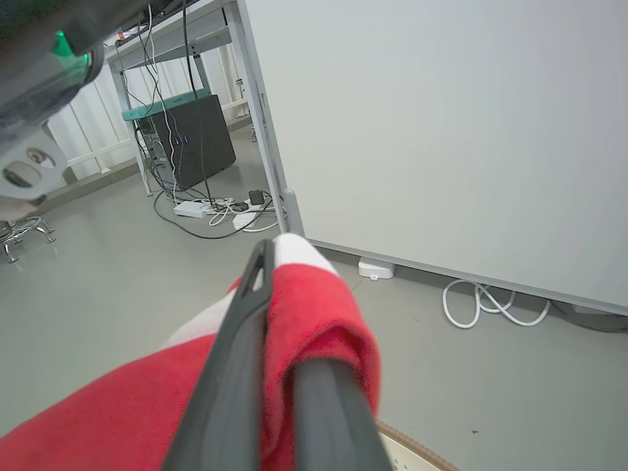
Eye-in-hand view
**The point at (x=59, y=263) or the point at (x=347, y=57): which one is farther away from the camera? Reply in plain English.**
The point at (x=59, y=263) is further.

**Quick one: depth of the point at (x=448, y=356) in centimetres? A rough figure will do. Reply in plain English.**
About 66 cm.

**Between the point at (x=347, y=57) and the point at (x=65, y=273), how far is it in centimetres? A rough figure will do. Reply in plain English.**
I get 138 cm.

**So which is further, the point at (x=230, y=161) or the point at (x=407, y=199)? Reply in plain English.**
The point at (x=230, y=161) is further away.

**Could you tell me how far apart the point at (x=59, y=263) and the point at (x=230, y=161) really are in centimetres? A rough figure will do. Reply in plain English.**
130 cm

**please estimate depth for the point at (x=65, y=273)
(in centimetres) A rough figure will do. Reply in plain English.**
125 cm, roughly.

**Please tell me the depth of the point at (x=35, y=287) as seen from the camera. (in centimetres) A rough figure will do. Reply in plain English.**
Somewhere near 119 cm.

